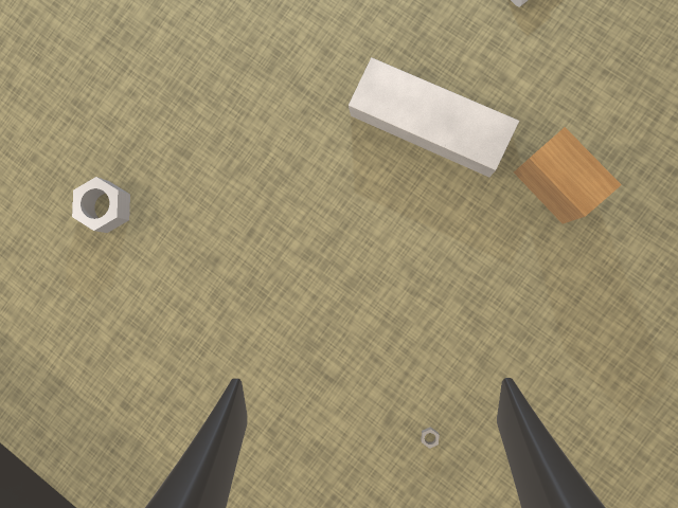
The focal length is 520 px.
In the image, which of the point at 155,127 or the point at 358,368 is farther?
the point at 155,127

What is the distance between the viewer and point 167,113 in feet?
1.454

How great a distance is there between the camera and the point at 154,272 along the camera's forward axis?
43.7 cm

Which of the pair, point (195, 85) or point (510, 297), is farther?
point (195, 85)

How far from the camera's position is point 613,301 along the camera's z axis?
0.400m

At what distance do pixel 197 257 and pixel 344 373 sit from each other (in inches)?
6.08

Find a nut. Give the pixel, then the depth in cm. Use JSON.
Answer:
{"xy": [427, 442], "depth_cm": 40.4}

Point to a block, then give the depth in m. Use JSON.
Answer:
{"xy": [432, 118], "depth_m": 0.394}

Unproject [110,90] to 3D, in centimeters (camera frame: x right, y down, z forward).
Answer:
(-19.7, -14.1, 45.0)

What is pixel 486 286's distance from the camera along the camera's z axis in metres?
0.410

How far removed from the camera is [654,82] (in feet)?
1.329

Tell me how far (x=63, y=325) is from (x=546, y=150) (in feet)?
1.345

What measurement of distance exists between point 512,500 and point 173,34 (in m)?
0.470

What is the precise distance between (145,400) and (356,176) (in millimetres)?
255

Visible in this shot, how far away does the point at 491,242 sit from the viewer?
411 mm

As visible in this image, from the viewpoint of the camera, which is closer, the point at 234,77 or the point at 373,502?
the point at 373,502

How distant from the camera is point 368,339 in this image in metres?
0.417

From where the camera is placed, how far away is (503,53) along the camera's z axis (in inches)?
16.45

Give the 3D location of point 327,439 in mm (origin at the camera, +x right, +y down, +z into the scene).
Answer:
(-9, 149, 416)
